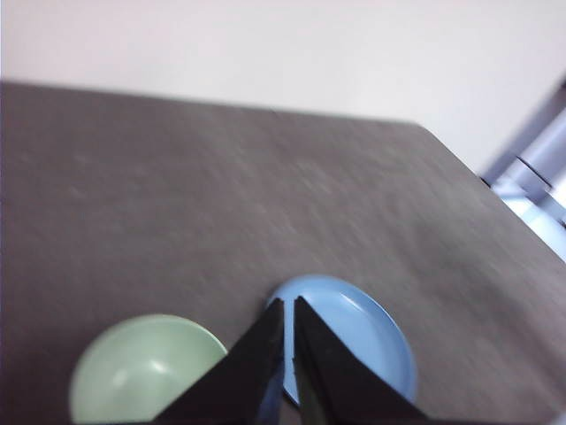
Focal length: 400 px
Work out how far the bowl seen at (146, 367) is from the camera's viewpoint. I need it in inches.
16.0 inches

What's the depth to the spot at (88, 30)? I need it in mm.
646 millimetres

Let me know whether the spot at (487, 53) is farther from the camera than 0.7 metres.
Yes

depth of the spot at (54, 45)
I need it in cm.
63.8 centimetres

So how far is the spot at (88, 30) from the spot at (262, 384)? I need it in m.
0.725 metres

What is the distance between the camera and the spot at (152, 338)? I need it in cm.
39.9 centimetres

